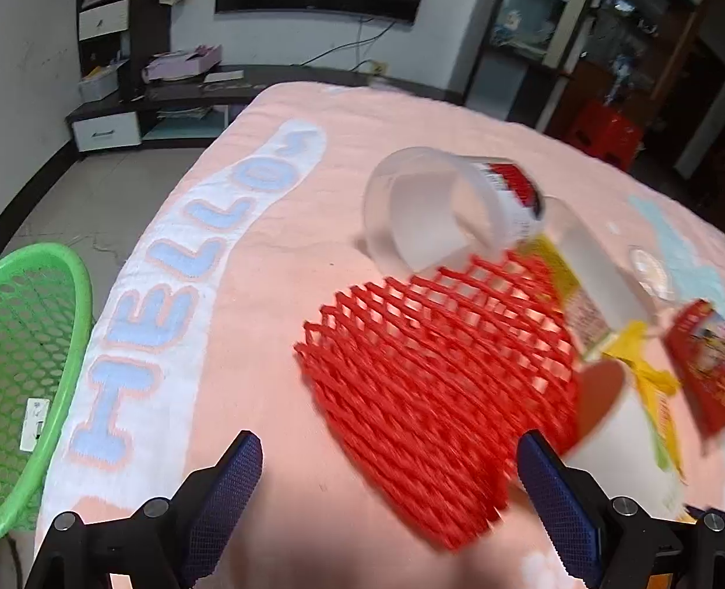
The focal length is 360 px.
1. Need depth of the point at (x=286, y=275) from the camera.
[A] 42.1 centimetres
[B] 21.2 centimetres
[B]
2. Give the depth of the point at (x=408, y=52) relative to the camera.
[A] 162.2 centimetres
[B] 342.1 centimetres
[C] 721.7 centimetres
[A]
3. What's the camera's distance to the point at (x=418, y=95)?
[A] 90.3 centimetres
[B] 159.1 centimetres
[B]
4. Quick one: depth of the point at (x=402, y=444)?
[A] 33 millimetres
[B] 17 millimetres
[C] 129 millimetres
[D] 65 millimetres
[C]
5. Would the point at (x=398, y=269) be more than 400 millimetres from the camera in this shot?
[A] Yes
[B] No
[B]
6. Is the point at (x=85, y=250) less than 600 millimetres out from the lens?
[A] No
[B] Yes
[A]
